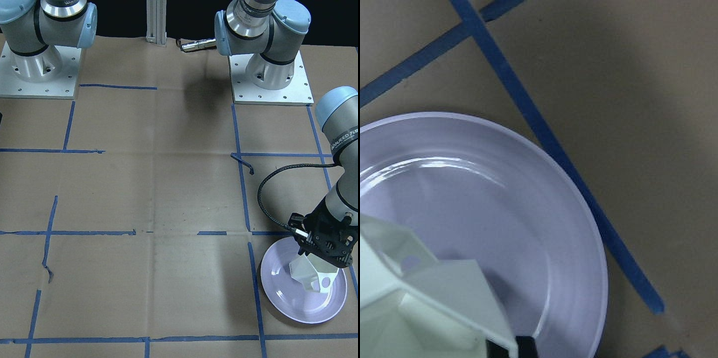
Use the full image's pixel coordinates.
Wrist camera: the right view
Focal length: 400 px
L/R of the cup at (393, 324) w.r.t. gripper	left
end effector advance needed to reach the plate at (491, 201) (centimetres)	9.6
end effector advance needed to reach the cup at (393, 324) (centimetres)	4.1
